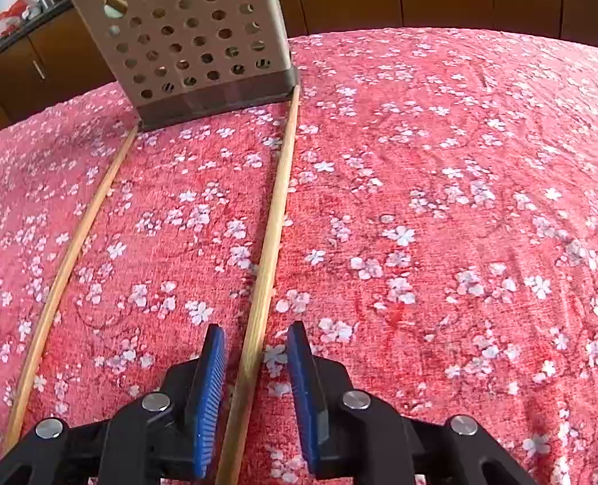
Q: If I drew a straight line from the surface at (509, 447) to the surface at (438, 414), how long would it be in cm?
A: 3.1 cm.
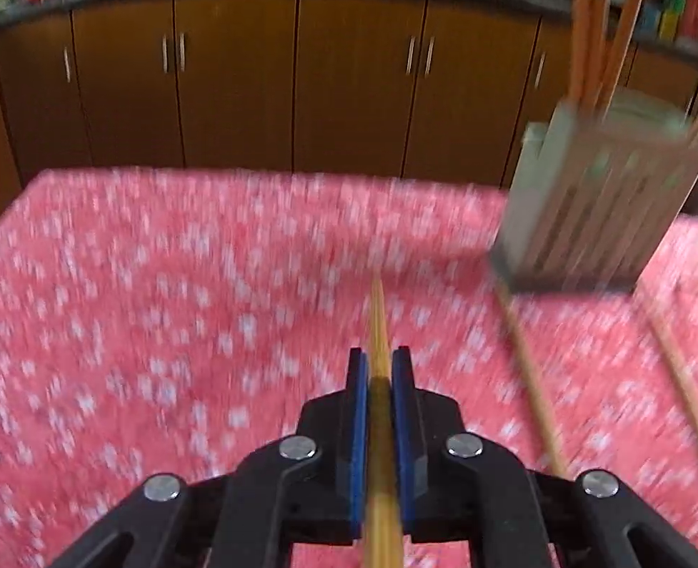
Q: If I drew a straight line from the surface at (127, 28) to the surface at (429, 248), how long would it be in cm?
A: 128.4 cm.
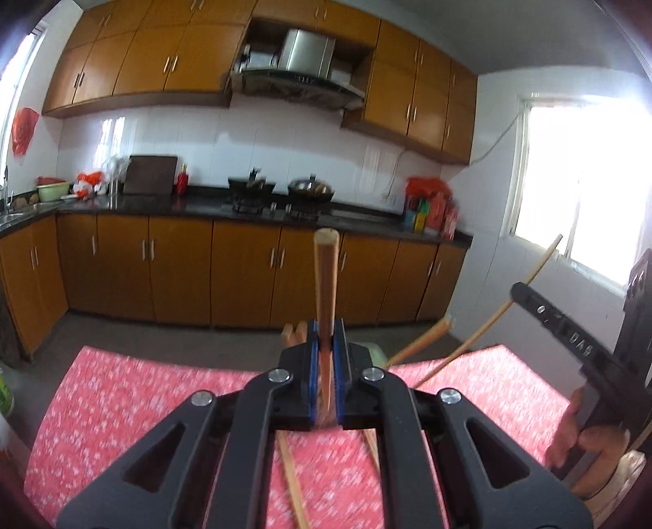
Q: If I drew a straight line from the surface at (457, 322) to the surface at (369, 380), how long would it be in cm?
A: 225.3 cm.
